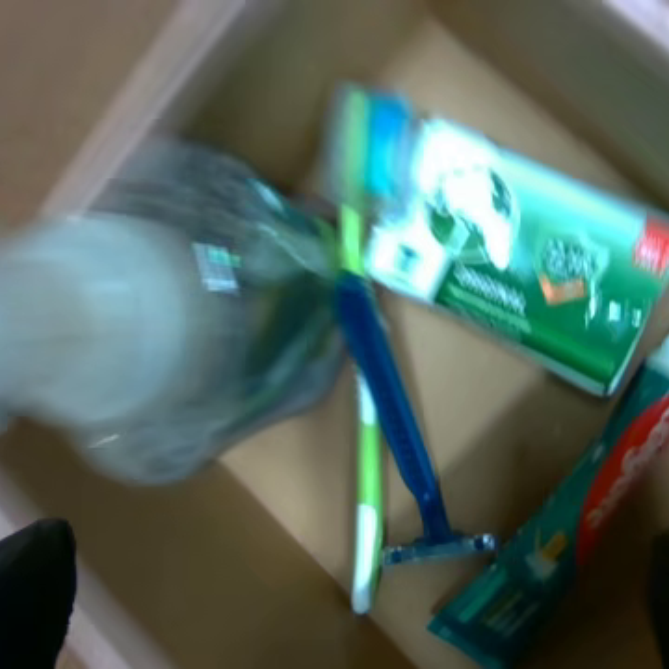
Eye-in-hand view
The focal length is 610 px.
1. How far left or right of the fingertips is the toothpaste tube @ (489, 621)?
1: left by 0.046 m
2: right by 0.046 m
2
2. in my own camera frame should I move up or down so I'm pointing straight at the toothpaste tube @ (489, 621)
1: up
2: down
2
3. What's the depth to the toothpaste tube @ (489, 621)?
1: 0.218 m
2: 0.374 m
1
